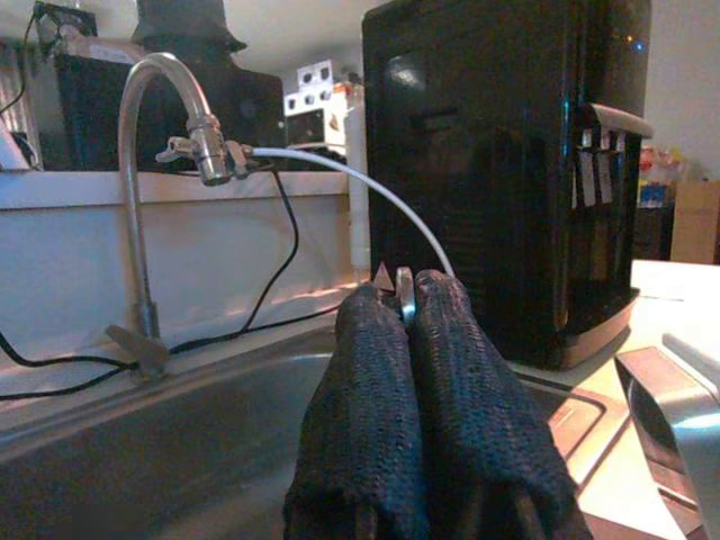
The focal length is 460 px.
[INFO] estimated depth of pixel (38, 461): 41 cm
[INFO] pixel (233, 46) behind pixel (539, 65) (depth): 27 cm
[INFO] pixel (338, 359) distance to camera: 7 cm
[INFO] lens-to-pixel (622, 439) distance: 39 cm
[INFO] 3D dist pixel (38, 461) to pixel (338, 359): 48 cm
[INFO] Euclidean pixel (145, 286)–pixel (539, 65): 47 cm
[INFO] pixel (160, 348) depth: 50 cm
